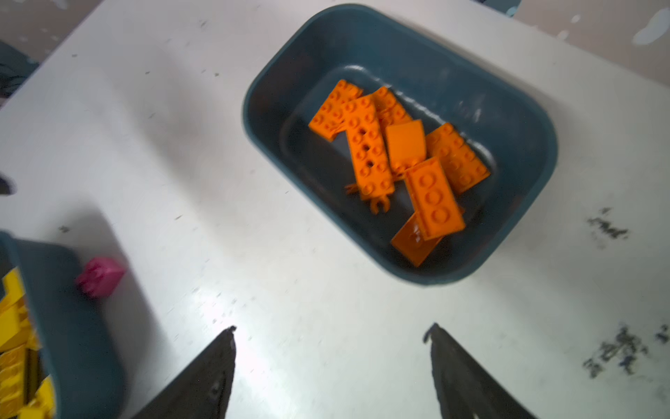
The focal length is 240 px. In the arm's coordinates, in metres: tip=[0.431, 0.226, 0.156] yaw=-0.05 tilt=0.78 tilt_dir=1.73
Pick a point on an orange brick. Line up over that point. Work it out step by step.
Orange brick: at (436, 207)
Where the gripper would land: (361, 305)
Offset right in the image ≈ 0.072 m
Offset up in the image ≈ 0.079 m
Image right, in the arm's axes = (cos(yaw), sin(yaw)) = (cos(-0.05), sin(-0.05)) = (0.999, -0.050)
Image up, in the arm's axes = (-sin(yaw), cos(yaw)) = (0.050, 0.999)
Move = offset right × image right + offset up × image up = 0.072 × (0.999, -0.050) + 0.079 × (0.050, 0.999) = (0.076, 0.075) m
Target = tip + move = (0.431, 0.226) + (0.076, 0.075) = (0.507, 0.301) m
Length of the move = √(0.076² + 0.075²) = 0.107 m
Lined up already (within 0.02 m)? 0.107 ≥ 0.02, so no
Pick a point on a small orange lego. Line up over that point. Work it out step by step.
Small orange lego: at (326, 123)
Where the gripper would land: (361, 305)
Offset right in the image ≈ -0.028 m
Offset up in the image ≈ 0.177 m
Image right, in the arm's axes = (cos(yaw), sin(yaw)) = (cos(-0.05), sin(-0.05)) = (0.999, -0.050)
Image up, in the arm's axes = (-sin(yaw), cos(yaw)) = (0.050, 0.999)
Move = offset right × image right + offset up × image up = -0.028 × (0.999, -0.050) + 0.177 × (0.050, 0.999) = (-0.019, 0.178) m
Target = tip + move = (0.431, 0.226) + (-0.019, 0.178) = (0.412, 0.404) m
Length of the move = √((-0.019)² + 0.178²) = 0.179 m
Lined up already (within 0.02 m)? 0.179 ≥ 0.02, so no
